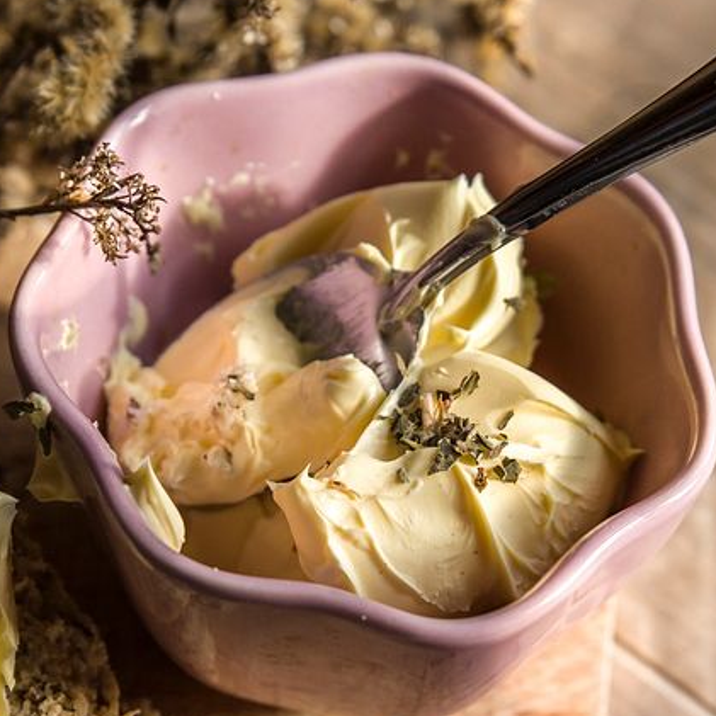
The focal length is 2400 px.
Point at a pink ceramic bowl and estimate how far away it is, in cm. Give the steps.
Pixel: (276, 182)
Edge pixels: (118, 121), (602, 596)
Span in the image = √((602 − 118)² + (596 − 121)²) = 678 px
Actual span ≈ 9.8 cm
Depth = focal length × actual span ÷ span in the image = 2400 × 9.8 ÷ 678 = 34.7 cm
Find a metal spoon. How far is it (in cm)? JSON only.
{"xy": [664, 121], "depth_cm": 32.2}
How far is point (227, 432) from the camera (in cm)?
33.4
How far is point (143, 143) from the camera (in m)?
0.352
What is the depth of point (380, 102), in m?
0.363
